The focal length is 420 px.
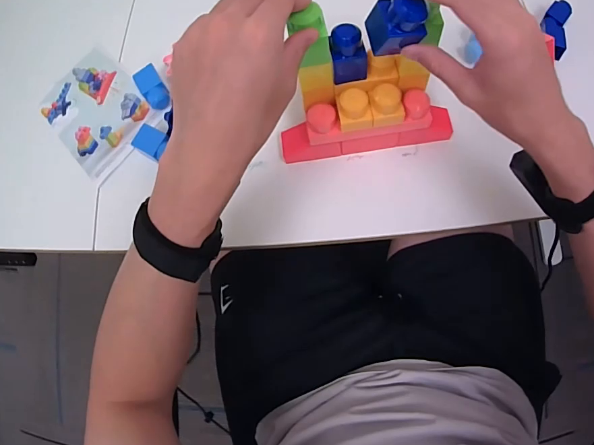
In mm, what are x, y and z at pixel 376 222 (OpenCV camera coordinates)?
(90, 1, 463)

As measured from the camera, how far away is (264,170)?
46.1 cm

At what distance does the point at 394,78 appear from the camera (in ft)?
1.20

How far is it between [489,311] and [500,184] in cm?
15.9

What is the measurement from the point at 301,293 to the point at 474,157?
0.28m

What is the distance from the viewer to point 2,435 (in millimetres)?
1119

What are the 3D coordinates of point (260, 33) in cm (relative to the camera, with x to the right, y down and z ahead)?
(-2.3, -11.5, 23.4)

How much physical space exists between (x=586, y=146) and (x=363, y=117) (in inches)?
8.28

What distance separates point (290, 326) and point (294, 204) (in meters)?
0.16

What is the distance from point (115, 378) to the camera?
0.31 meters

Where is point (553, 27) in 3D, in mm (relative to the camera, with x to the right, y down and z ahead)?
(349, -252, 433)

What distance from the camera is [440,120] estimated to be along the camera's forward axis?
43.8 cm

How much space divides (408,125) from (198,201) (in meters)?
0.24

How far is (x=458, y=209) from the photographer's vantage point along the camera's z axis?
46.4 centimetres

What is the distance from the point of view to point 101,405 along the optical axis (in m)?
0.31

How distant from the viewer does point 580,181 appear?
253 mm

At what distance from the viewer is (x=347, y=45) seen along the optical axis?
331mm
